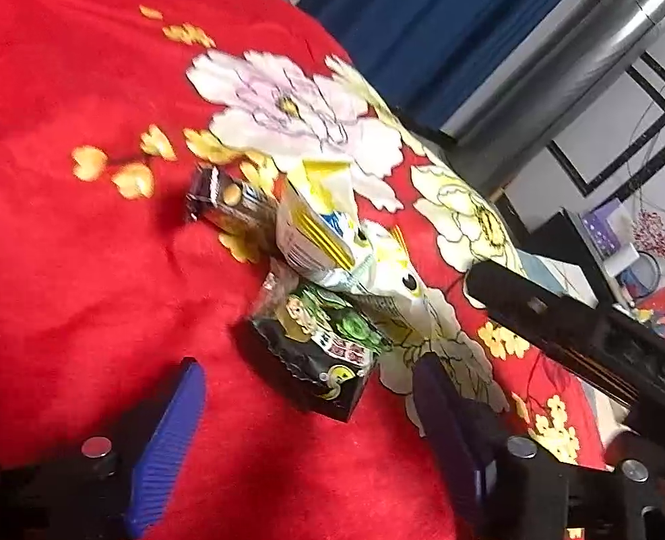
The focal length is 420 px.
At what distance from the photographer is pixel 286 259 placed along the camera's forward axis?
0.173 metres

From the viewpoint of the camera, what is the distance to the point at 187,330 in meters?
0.132

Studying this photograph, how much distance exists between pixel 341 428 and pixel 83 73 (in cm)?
20.3

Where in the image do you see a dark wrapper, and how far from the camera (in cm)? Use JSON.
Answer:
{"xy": [225, 200], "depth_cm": 14.9}

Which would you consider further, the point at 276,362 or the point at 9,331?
the point at 276,362

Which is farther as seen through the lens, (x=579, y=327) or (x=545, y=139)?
(x=545, y=139)

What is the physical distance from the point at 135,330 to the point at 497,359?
0.237 m

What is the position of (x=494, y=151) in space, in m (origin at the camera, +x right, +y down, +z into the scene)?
(0.937, -0.675, 2.188)

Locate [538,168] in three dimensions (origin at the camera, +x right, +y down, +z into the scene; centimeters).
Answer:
(129.1, -62.4, 230.9)

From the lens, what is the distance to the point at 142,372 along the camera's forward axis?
11.4cm

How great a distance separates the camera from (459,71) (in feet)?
6.248

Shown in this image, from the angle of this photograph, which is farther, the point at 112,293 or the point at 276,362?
the point at 276,362

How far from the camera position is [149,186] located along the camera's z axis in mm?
151

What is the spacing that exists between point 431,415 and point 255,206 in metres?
0.105

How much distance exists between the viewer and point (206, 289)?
0.147m

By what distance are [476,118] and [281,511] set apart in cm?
260.0

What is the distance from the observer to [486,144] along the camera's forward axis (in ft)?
7.234

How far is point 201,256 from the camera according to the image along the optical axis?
154 mm
